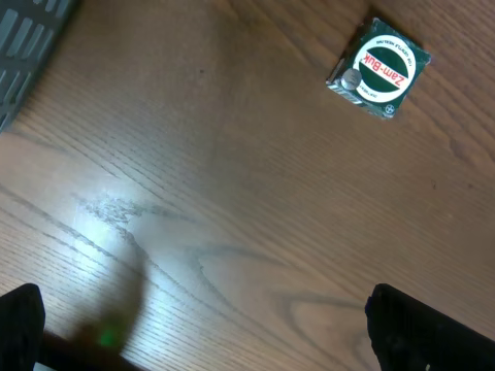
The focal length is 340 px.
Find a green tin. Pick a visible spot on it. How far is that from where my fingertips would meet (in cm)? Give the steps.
Where the fingertips would meet: pixel (199, 304), depth ~ 9.5 cm
Green tin: pixel (382, 63), depth ~ 28.6 cm
Forward = object depth - fingertip depth = 28.6 - 9.5 = 19.1 cm
Right of the fingertips ~ 15.6 cm
Down from the fingertips ~ -13.9 cm
Total distance = sqrt(forward**2 + right**2 + down**2) = sqrt(19.1**2 + 15.6**2 + (-13.9)**2) = 28.3 cm
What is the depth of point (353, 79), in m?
0.29
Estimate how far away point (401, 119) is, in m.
0.32
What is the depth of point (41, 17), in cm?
22.0
